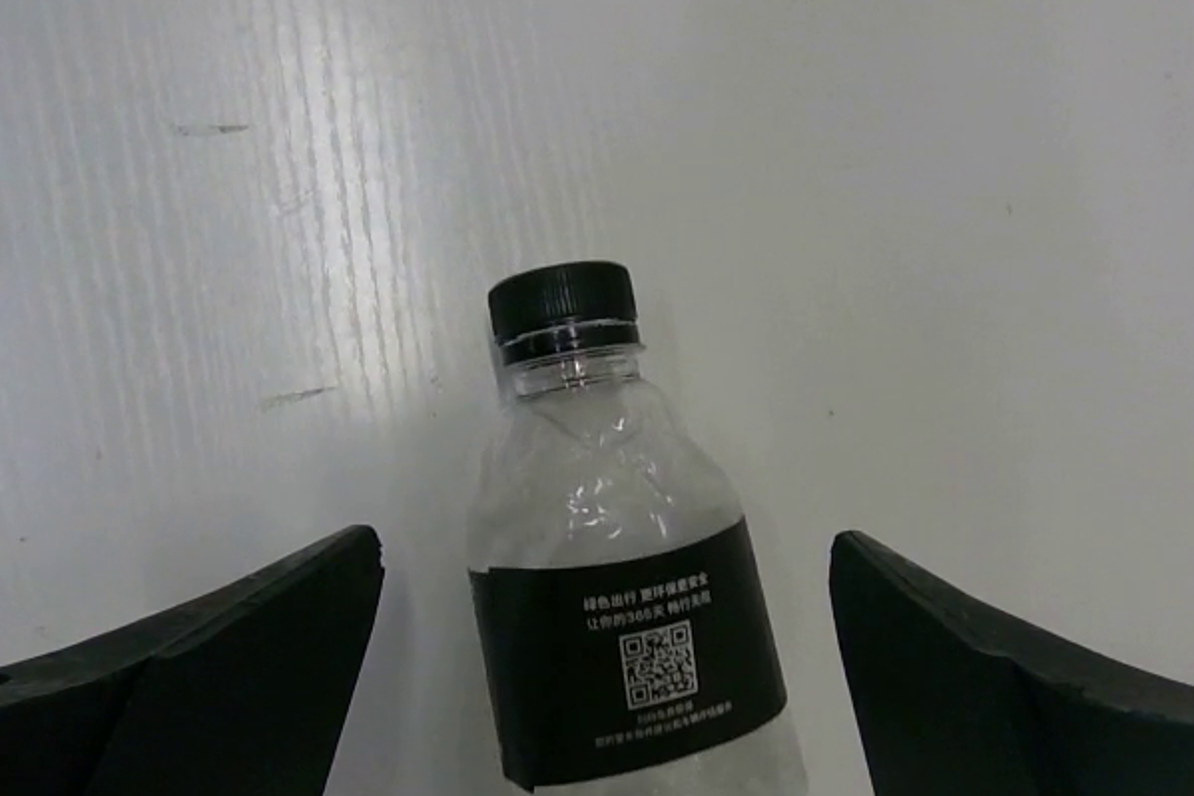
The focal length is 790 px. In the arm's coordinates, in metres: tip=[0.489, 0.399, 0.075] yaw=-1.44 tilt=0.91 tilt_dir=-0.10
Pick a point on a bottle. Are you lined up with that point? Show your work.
Bottle: pixel (638, 695)
Where the gripper would land if it went straight down: (600, 545)
Error right in the image ~ 0.005 m
Error up in the image ~ -0.026 m
Image right, in the arm's axes = (cos(yaw), sin(yaw)) = (cos(-1.44), sin(-1.44)) = (0.130, -0.991)
Image up, in the arm's axes = (-sin(yaw), cos(yaw)) = (0.991, 0.130)
Move = error right * image right + error up * image up = 0.005 * (0.130, -0.991) + (-0.026) * (0.991, 0.130) = (-0.025, -0.008) m
Goal = tip + move = (0.489, 0.399) + (-0.025, -0.008) = (0.464, 0.391) m
Distance to move = sqrt((-0.025)**2 + (-0.008)**2) = 0.026 m
Lined up (within 0.02 m)? 0.026 >= 0.02, so no
